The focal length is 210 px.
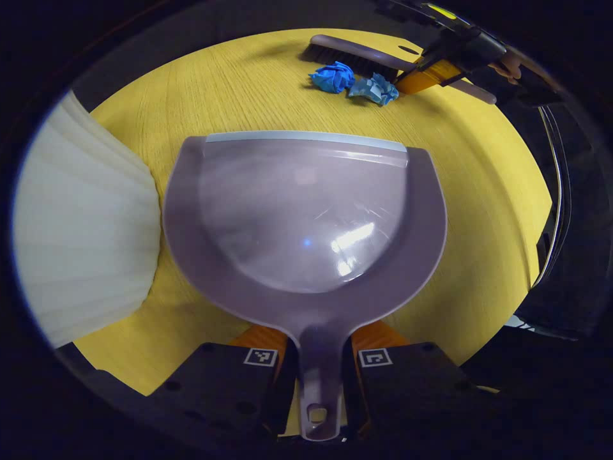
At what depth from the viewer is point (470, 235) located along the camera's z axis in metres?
0.158

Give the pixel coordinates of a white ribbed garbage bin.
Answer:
[85, 230]

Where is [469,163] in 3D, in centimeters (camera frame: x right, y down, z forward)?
(18.7, -8.9, 16.9)

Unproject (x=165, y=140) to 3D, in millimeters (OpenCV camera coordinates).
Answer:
(-142, -102, 150)

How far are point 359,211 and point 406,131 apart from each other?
119mm

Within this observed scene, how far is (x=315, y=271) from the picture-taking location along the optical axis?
5.43 inches

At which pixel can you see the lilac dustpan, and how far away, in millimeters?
(301,218), 145 millimeters

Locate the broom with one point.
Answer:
[356,57]

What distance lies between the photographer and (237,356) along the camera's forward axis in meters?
0.071

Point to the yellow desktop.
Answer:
(484, 191)

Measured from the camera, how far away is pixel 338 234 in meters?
0.144

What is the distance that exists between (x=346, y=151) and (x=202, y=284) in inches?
5.85

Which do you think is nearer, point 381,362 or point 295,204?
point 381,362

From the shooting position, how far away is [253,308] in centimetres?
11.0

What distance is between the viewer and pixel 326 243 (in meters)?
0.142

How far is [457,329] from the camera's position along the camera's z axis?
0.480 ft

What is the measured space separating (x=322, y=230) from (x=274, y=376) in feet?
0.358

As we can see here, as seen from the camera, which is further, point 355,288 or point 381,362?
point 355,288

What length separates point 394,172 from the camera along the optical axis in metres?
0.152

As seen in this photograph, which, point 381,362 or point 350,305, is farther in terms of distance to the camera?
point 350,305

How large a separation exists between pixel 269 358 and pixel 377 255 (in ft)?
0.351
